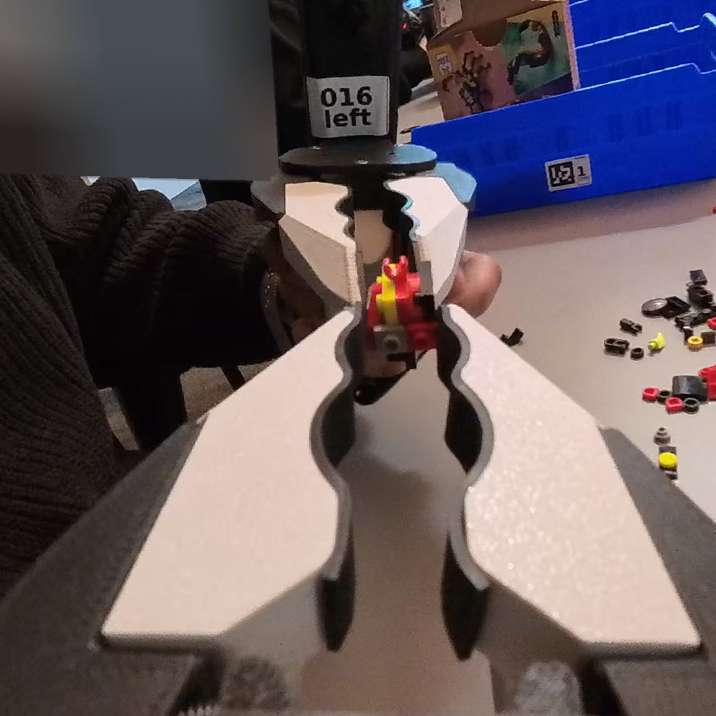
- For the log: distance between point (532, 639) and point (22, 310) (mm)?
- 304 millimeters
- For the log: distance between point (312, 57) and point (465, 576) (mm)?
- 253 millimeters
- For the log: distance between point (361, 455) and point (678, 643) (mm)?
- 293 millimeters
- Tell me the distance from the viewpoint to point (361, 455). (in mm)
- Estimated at 350 millimeters.
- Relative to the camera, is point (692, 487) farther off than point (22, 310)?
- no
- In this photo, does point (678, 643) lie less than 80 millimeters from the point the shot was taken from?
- yes
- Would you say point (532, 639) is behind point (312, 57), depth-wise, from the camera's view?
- no
